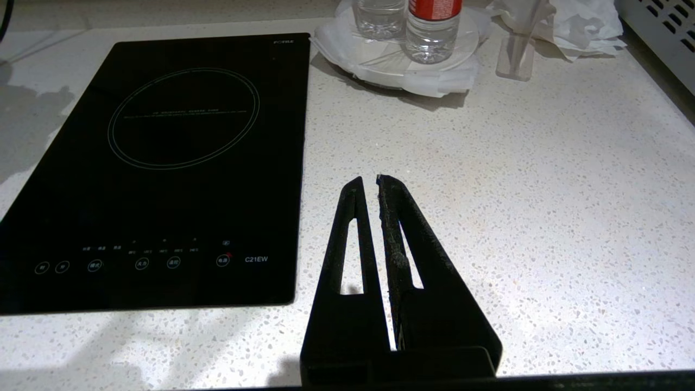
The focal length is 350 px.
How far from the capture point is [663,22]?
45.0 centimetres

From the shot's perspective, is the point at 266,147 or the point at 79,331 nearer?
the point at 79,331

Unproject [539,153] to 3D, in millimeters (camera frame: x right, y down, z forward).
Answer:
(219, -52, 402)

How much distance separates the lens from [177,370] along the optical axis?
0.924 ft

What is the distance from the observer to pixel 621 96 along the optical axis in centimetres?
45.3

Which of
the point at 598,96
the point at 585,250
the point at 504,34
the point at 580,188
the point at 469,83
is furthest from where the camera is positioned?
the point at 504,34

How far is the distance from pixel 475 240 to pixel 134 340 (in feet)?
1.044

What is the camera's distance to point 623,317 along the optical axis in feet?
0.967

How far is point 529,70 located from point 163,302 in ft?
1.708

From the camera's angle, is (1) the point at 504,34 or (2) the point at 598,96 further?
(1) the point at 504,34

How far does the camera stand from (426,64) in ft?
1.499

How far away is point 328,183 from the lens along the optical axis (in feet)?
1.263

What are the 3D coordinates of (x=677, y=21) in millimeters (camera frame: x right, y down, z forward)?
(406, -218, 432)

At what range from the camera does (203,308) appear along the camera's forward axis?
1.017ft

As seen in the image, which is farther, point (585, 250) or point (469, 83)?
point (469, 83)

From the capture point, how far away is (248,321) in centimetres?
30.2

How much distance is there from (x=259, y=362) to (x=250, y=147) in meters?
0.235

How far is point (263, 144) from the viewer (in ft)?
1.362

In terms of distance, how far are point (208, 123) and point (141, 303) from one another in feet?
0.750

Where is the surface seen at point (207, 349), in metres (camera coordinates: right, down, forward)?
(-0.118, 0.126, 0.290)

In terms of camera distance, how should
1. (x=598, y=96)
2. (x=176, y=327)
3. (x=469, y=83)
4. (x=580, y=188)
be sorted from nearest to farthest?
(x=176, y=327) < (x=580, y=188) < (x=469, y=83) < (x=598, y=96)

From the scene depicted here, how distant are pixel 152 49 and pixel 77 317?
0.413 m

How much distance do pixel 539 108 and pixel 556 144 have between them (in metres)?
0.062
